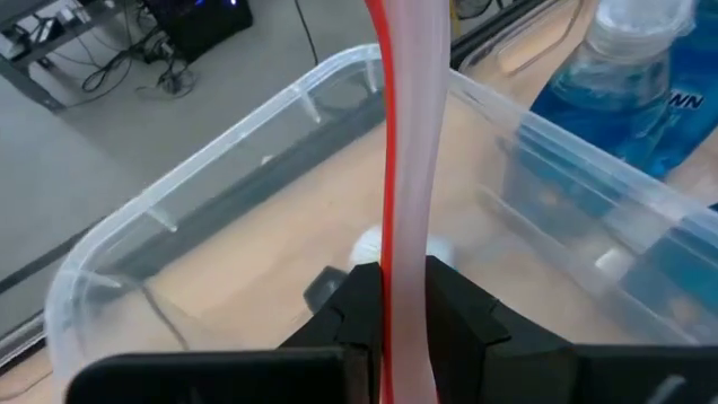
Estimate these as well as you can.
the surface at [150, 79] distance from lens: 216.8 centimetres.
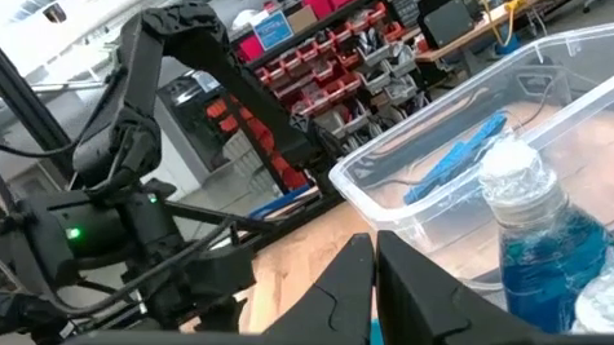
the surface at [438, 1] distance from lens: 231.9 centimetres.
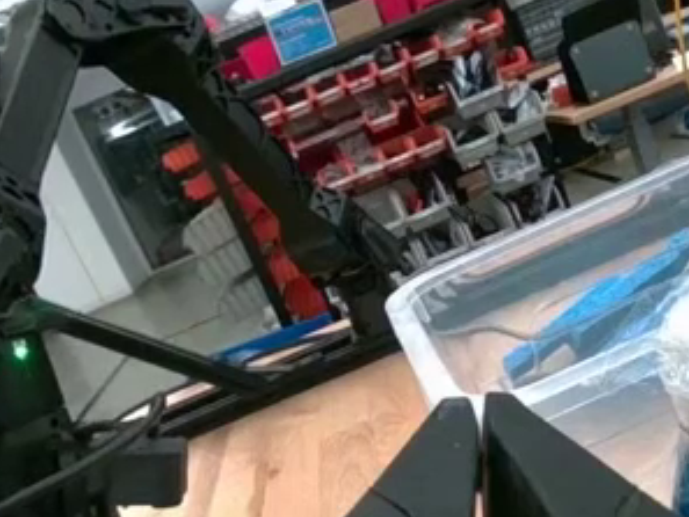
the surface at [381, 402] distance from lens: 64.6 centimetres.
